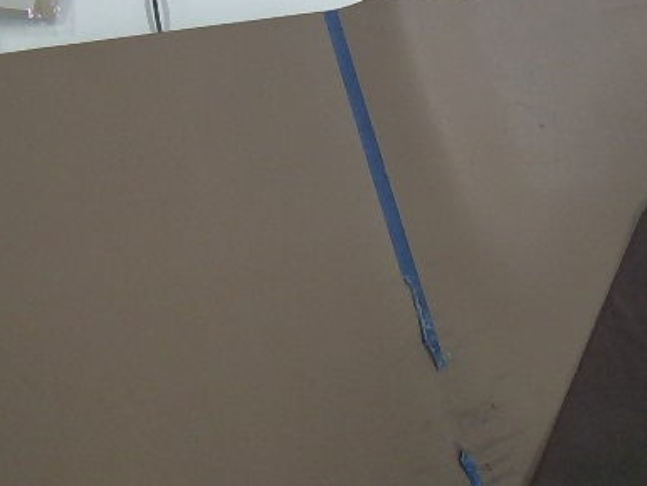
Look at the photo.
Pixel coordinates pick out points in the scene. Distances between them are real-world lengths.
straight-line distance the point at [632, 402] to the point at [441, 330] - 12.2cm
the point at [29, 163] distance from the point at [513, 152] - 30.6cm
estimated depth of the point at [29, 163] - 47.8cm
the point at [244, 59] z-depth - 51.7cm
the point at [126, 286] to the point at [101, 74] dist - 14.3cm
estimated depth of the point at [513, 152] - 51.5cm
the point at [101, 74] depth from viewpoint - 50.3cm
